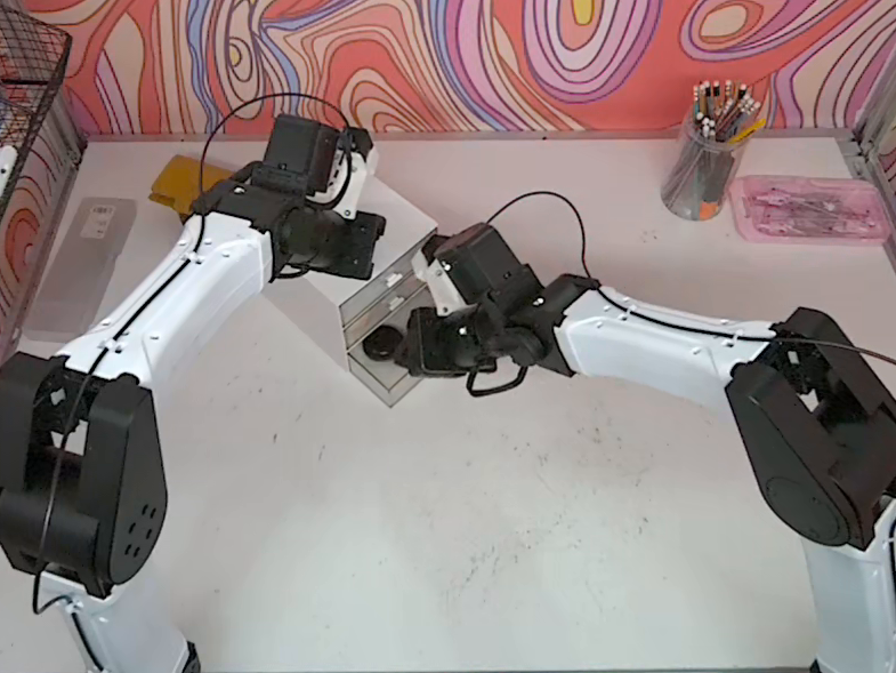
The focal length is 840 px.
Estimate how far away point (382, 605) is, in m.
0.844
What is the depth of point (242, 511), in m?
0.884
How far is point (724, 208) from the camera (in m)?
1.140
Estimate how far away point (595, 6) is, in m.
1.110
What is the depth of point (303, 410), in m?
0.958
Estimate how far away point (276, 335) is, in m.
1.033
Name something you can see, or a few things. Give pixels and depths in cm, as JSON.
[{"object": "pink transparent pencil case", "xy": [774, 210], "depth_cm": 113.2}, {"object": "clear plastic box", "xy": [102, 225], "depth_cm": 109.0}, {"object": "mesh pen holder cup", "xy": [699, 175], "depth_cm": 108.8}]
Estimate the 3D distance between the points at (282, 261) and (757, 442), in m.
0.368
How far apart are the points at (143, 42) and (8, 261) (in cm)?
33.8
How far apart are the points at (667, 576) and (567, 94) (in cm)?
65.8
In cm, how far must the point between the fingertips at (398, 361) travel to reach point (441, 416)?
9.0
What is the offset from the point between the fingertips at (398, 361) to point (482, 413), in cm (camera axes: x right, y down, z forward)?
9.4, 6.4, 3.0
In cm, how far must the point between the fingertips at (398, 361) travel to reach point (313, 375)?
12.2
